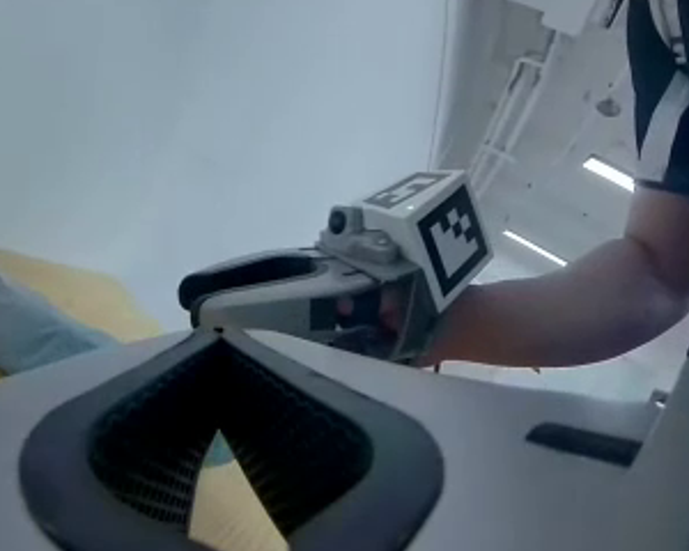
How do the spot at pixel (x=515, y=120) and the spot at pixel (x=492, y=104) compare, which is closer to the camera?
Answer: The spot at pixel (x=515, y=120)
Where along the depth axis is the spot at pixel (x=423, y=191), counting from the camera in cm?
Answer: 22 cm
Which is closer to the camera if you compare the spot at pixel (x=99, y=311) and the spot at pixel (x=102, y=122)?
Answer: The spot at pixel (x=102, y=122)
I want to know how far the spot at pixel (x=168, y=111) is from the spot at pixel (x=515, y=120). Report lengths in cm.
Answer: 332 cm
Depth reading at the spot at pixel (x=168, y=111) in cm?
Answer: 38 cm
